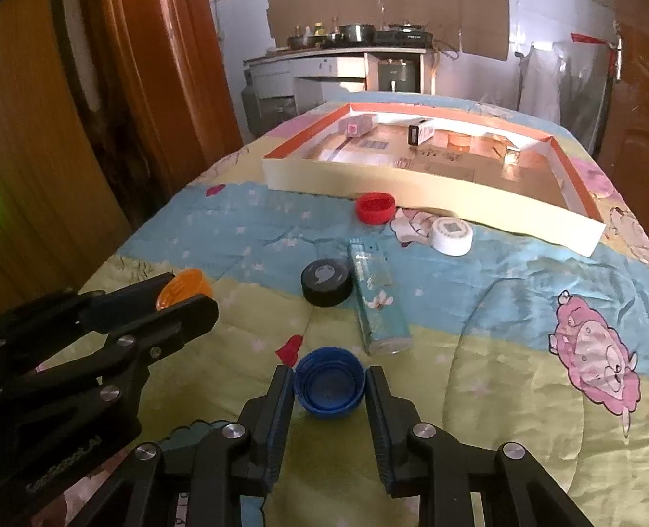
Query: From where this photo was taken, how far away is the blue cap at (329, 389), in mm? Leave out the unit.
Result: 118
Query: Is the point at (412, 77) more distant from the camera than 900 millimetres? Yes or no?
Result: Yes
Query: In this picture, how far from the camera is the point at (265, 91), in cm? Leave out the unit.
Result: 182.1
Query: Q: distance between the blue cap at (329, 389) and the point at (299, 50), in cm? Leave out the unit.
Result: 199.3
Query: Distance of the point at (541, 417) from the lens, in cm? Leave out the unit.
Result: 9.8
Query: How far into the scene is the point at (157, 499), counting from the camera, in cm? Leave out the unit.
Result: 4.7
